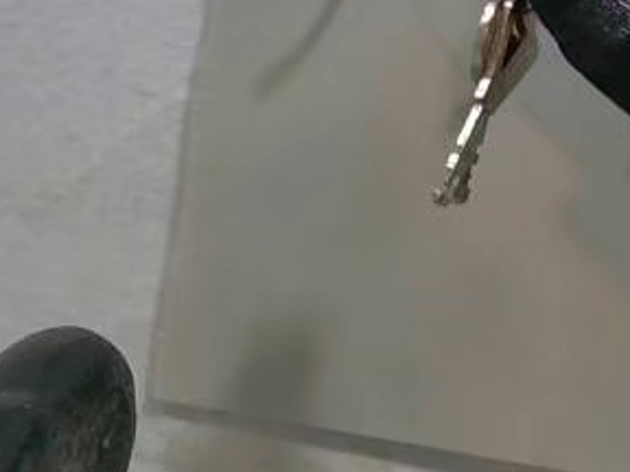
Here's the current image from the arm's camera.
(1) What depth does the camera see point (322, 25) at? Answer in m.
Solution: 0.288 m.
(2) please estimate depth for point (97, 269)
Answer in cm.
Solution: 31.2 cm.
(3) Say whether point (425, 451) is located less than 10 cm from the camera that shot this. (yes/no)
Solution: No.
